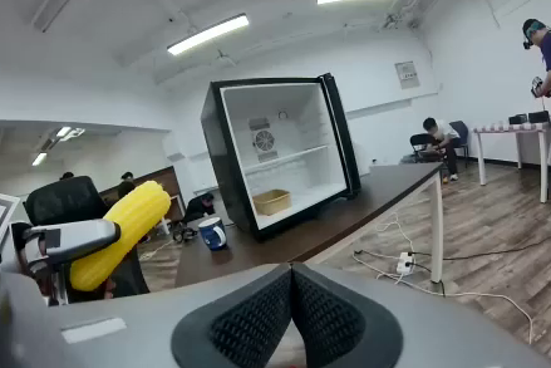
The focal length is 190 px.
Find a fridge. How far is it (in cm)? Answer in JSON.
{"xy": [280, 146], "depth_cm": 83.4}
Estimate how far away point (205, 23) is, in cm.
241.7
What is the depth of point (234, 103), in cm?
63.5
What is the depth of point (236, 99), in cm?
61.0
